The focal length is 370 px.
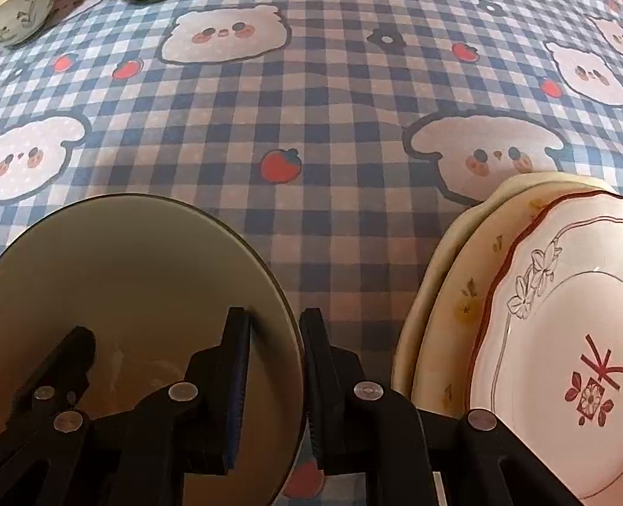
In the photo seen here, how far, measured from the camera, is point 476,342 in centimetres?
11.8

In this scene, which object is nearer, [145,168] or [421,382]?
[421,382]

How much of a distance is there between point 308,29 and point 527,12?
243mm

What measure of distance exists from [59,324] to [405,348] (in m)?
0.134

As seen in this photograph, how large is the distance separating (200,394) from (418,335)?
8.5 cm

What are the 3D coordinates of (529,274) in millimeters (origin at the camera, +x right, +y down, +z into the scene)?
(86, 10, 129)

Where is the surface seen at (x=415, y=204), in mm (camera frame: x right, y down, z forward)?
(56, -25, 193)

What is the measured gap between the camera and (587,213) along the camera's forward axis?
0.136m

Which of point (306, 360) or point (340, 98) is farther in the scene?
point (340, 98)

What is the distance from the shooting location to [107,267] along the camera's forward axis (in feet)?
0.402

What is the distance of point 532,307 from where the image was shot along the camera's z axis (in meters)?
0.134

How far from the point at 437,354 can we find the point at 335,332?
56 mm

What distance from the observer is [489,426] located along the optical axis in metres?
0.068

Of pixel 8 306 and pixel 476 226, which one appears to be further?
pixel 476 226

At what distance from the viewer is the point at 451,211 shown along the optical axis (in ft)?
0.629

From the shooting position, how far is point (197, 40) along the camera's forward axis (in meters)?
0.242

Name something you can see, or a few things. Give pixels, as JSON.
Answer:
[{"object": "pink-white scalloped plate", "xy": [595, 337]}]

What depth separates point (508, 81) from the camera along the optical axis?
233 mm
